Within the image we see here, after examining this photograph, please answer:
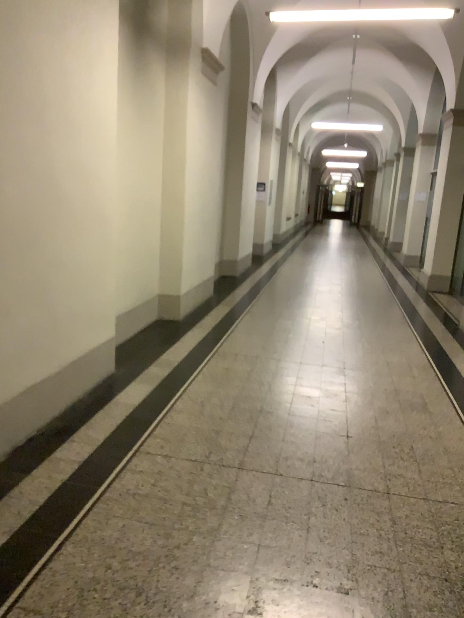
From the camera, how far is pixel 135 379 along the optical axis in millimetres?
4164

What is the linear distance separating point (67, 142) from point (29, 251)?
769mm

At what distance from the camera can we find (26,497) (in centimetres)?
249

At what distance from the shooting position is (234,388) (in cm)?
407

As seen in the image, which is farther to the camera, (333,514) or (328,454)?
(328,454)

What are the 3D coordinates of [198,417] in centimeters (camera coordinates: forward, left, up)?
(352, 22, -79)

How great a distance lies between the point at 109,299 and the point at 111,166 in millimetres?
1025

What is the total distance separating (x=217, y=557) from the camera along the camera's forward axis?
7.14 feet

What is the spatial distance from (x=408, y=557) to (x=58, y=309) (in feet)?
7.77

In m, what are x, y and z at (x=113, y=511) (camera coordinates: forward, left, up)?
(2.43, 0.55, -0.99)

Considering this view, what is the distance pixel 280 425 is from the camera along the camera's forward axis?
11.4 ft

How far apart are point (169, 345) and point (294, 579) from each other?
3.11 m

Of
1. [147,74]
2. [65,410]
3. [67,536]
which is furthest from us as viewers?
[147,74]

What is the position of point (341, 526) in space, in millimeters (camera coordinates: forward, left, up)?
(2443, -518, -1060)

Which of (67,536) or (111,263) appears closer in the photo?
(67,536)

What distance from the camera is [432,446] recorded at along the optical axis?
3.28 meters

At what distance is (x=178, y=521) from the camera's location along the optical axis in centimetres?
239

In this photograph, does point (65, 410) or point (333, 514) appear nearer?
point (333, 514)

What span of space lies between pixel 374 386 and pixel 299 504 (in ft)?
6.26

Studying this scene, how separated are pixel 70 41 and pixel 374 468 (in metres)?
3.09

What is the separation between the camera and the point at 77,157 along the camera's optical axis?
3311 mm

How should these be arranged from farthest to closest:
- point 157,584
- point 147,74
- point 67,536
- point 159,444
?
point 147,74 → point 159,444 → point 67,536 → point 157,584

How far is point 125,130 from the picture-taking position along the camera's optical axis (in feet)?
15.1
